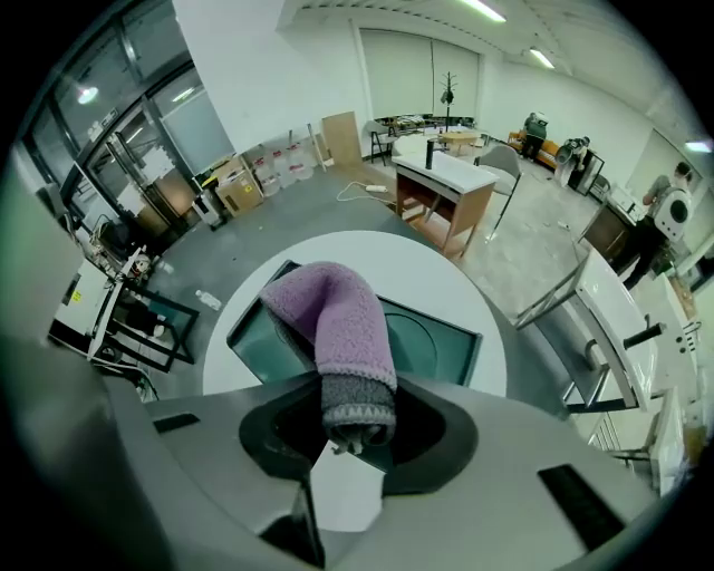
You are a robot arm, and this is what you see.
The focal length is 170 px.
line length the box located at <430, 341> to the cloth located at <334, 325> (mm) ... 98
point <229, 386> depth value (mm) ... 217
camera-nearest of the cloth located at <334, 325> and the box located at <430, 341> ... cloth
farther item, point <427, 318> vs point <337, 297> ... point <427, 318>
